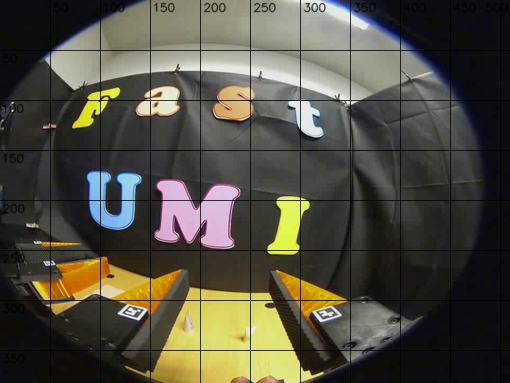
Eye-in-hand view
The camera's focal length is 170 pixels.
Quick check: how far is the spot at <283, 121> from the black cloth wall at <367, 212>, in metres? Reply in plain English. Approximately 0.702 m.
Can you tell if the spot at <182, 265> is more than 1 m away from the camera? no
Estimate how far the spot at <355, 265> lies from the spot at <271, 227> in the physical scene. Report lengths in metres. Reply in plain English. Approximately 0.568 m.
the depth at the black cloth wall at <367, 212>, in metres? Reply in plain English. About 0.782 m.
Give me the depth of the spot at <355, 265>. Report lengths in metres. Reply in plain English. I'd estimate 0.744 m.
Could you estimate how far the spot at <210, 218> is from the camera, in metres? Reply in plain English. Close to 0.686 m.
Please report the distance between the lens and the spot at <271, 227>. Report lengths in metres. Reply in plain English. The depth is 0.751 m.
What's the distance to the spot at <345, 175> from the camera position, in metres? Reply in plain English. Looks like 0.870 m.
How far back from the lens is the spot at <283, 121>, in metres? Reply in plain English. Its depth is about 0.805 m.
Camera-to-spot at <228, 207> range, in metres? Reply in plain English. About 0.704 m.
